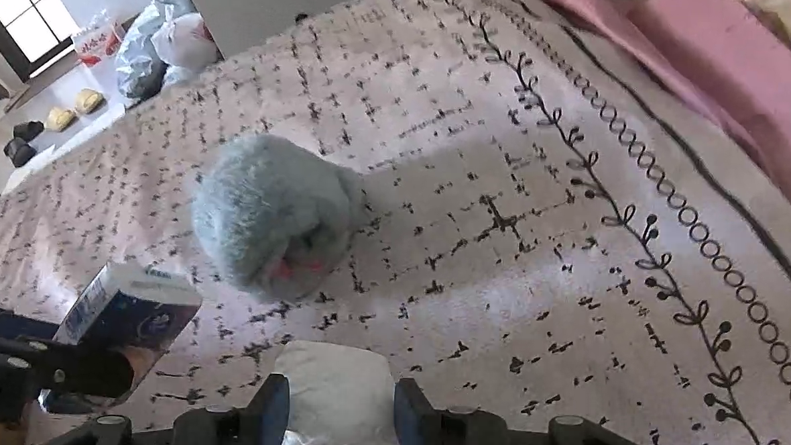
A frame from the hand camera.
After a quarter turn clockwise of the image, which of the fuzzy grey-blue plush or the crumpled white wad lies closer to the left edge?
The crumpled white wad.
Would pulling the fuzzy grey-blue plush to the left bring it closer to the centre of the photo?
No.
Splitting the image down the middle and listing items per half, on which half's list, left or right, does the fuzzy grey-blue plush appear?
Left.
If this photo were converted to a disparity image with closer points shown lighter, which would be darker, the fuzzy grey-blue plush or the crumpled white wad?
The fuzzy grey-blue plush.
